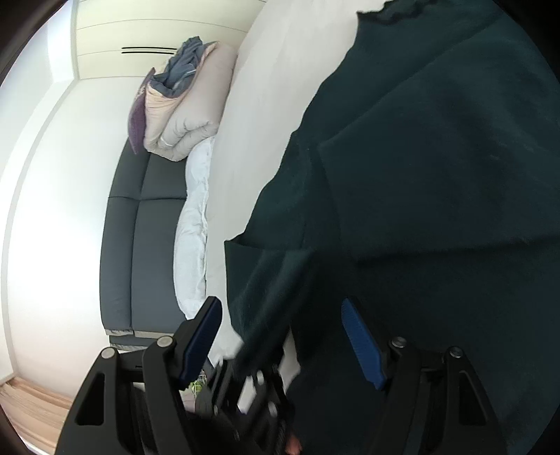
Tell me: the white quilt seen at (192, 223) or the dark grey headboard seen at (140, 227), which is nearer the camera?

The white quilt.

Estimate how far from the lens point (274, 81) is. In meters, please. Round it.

0.31 meters.

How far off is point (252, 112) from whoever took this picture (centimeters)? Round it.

42 centimeters.

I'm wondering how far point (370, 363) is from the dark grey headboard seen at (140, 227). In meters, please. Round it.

1.50 meters.

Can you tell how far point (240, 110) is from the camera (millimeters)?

524 millimeters.

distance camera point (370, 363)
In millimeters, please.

70 millimeters.

